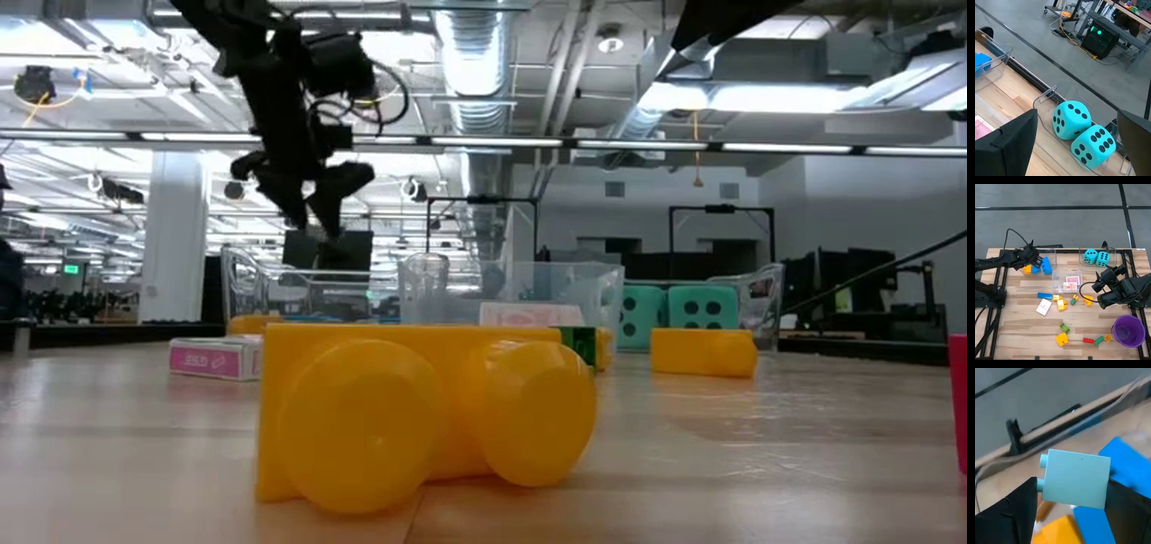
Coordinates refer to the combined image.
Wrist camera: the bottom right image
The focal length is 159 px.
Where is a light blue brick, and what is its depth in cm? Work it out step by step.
Location: (1075, 477)
Opposite edges: (1044, 474), (1108, 483)
Apparent span = sqrt((1108 - 1044)**2 + (483 - 474)**2) = 65 px
Physical span ~ 3.8 cm
Depth = focal length * physical span / apparent span = 159 * 3.8 / 65 = 9.3 cm
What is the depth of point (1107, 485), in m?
0.094
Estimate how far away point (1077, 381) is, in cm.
144.9
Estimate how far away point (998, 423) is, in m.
1.498
